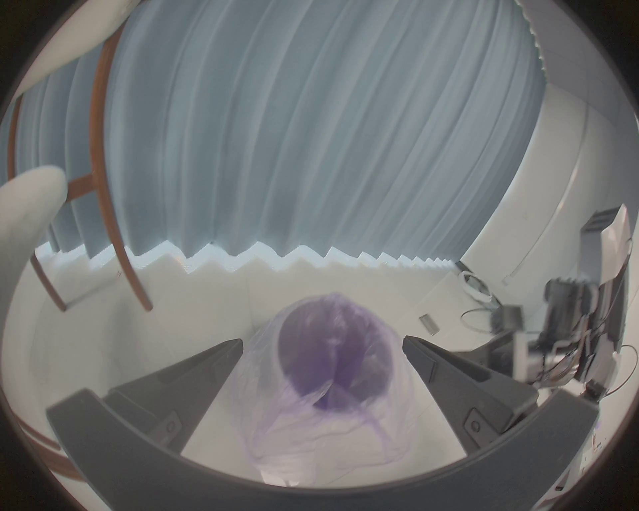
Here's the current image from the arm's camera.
The depth of the point at column 434, row 270 minus the depth of the point at column 385, row 393 comes out to 44.6 inches.
Along the depth axis, the point at column 456, row 335 lies beyond the point at column 194, row 232 by 10.4 inches.
The point at column 418, row 307 appears at a camera distance of 33.6 inches.
Looking through the camera, the point at column 465, row 258 is about 64.3 inches away.
A straight line from the point at column 465, row 258 to the point at column 434, row 270 would be 29.5 inches long.
